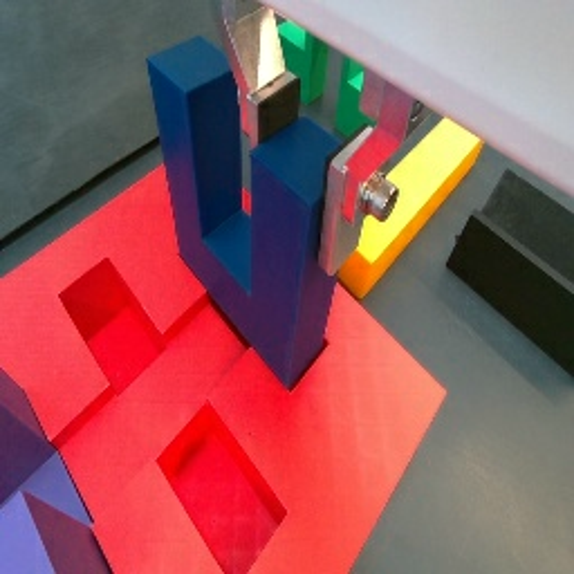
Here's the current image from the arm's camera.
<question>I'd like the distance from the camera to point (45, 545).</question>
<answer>11 centimetres</answer>
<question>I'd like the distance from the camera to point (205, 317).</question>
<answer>22 centimetres</answer>
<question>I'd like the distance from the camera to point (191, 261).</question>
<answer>22 centimetres</answer>
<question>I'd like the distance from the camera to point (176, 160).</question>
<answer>18 centimetres</answer>
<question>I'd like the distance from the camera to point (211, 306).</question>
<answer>24 centimetres</answer>
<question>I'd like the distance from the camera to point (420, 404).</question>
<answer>19 centimetres</answer>
